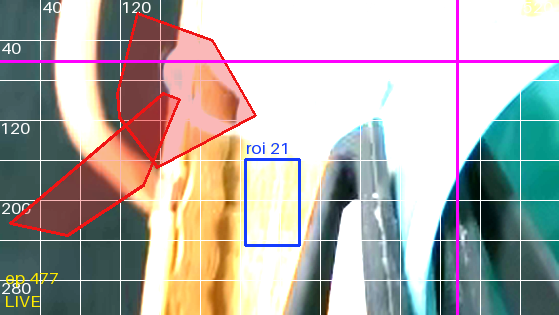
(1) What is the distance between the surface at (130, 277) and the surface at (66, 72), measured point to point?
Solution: 0.131 m
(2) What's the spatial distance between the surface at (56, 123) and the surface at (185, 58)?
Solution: 0.144 m
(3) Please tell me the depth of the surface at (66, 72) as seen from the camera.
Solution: 0.238 m
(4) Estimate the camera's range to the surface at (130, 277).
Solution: 0.335 m
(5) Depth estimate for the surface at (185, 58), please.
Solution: 0.253 m
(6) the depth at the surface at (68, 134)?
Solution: 0.365 m
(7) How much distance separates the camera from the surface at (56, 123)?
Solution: 0.369 m
